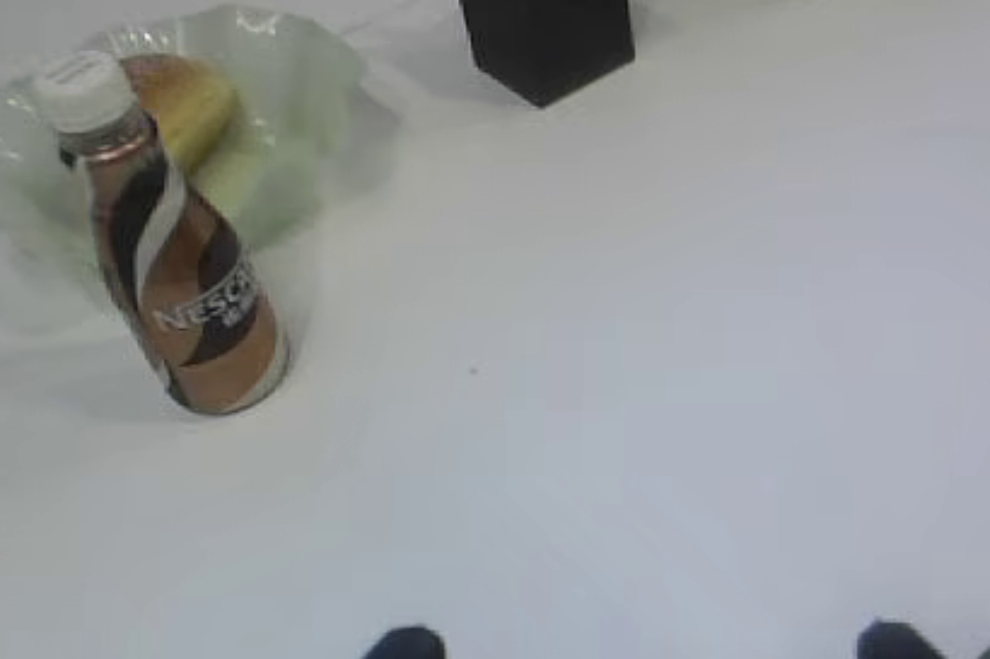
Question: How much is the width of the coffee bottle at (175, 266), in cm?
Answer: around 4.9 centimetres

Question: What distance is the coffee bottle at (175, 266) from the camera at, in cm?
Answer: around 48.5 centimetres

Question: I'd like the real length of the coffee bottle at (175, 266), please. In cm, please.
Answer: around 16.6 centimetres

